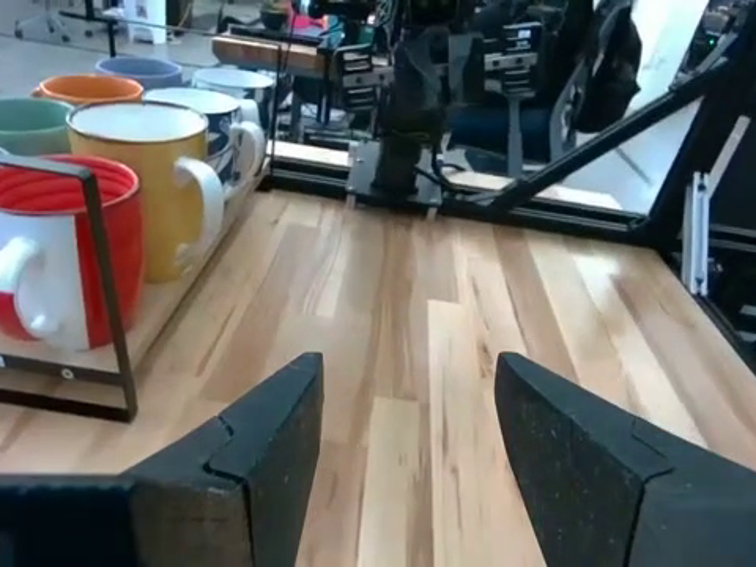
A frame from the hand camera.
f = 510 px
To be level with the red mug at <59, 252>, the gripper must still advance 0.165m.
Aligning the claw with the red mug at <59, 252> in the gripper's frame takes 0.178m left and 0.020m down.
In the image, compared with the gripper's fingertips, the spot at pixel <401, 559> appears lower.
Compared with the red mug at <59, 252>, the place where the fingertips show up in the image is lower.
